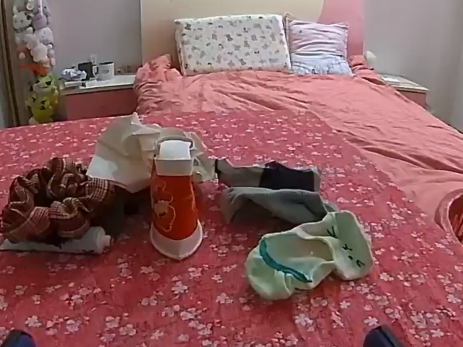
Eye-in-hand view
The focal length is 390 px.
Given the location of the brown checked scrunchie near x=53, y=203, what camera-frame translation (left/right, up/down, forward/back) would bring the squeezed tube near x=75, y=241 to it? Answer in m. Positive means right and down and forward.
(-0.028, -0.035, 0.016)

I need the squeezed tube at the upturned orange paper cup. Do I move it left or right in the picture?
right

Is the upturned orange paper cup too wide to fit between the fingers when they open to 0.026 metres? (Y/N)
Y

